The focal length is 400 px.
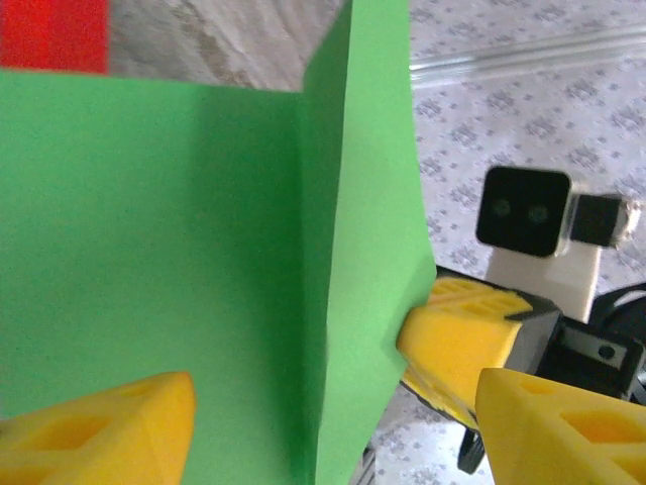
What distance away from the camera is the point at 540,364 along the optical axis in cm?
17.0

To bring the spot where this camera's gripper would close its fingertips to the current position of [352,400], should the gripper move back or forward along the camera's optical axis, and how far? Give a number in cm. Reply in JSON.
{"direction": "forward", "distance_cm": 4.0}

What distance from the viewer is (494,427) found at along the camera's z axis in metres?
0.084

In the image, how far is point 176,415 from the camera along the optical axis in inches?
3.26

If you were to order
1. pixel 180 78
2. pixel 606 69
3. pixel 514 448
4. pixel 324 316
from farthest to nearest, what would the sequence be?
pixel 606 69, pixel 180 78, pixel 324 316, pixel 514 448

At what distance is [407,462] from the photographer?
2.312 feet

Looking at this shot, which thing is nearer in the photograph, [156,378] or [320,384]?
[156,378]

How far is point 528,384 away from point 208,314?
0.301 feet

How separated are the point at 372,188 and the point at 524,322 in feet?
0.252

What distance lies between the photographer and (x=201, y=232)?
0.126 meters

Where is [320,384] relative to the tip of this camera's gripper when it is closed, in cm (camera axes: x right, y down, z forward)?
(-0.4, 1.0, 3.2)

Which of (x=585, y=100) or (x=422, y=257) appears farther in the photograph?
(x=585, y=100)

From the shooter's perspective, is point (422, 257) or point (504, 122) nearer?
point (422, 257)

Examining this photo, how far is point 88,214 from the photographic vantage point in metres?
0.115

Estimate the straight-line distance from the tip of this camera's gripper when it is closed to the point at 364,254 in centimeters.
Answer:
3.8

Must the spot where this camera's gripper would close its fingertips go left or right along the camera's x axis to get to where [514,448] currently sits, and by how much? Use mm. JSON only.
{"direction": "right", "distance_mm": 34}

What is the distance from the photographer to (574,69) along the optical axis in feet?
2.184

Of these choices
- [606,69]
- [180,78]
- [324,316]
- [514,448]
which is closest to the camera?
[514,448]

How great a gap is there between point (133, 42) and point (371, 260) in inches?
8.35

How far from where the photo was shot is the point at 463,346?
0.433 ft

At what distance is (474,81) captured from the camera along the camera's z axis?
723 millimetres

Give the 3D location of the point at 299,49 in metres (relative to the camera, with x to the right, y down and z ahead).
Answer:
(-0.032, -0.217, 0.442)

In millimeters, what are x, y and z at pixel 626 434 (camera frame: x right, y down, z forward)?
(50, 32, 66)

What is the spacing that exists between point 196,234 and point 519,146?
69.4 centimetres

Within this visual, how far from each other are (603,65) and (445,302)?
72.7 cm

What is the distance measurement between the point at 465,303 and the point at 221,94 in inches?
4.48

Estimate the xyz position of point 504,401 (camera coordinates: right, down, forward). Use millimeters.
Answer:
(35, 32, 79)
